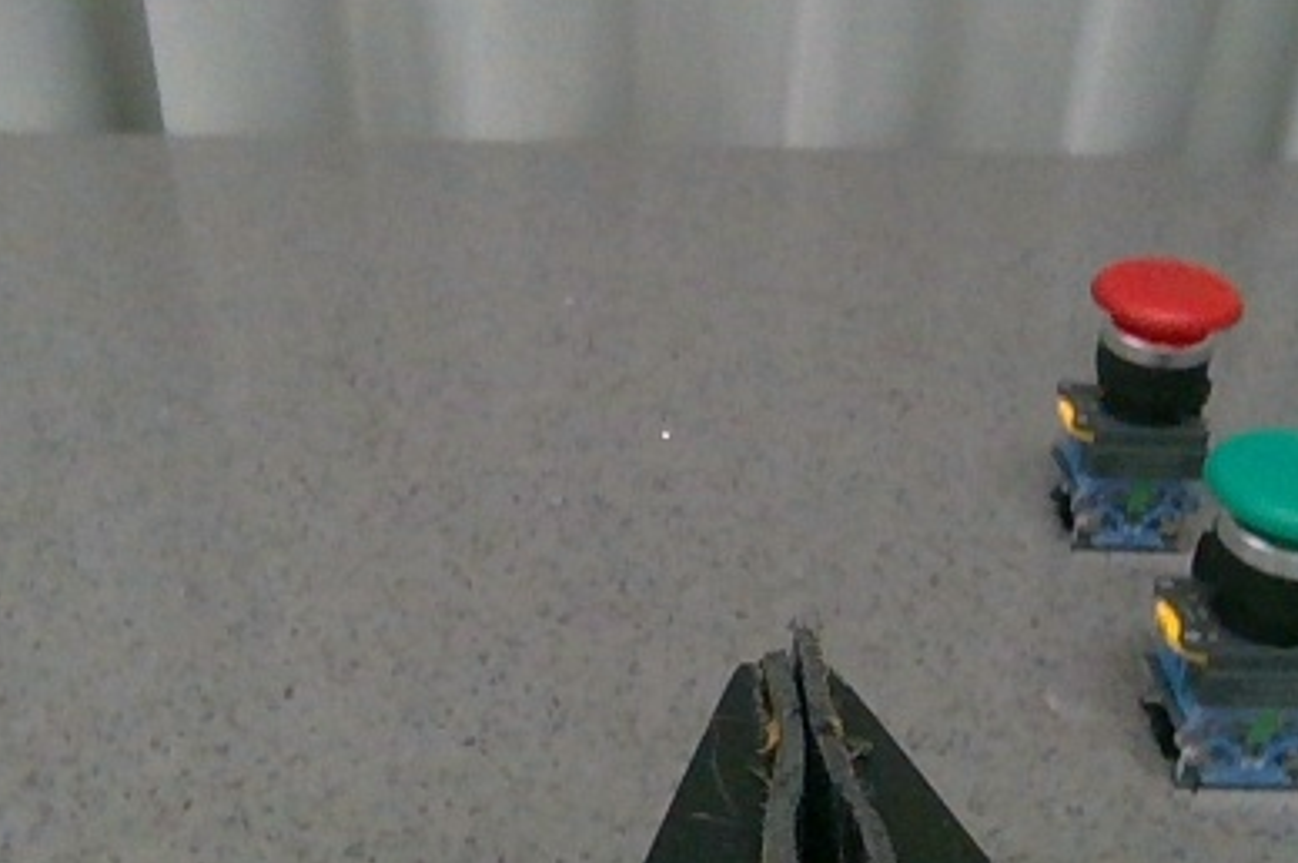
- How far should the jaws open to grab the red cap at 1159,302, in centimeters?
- The physical width of the red cap at 1159,302 comes out to 3.6 centimeters.
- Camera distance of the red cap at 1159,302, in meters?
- From the viewpoint of this photo, the red cap at 1159,302 is 0.343 meters away.
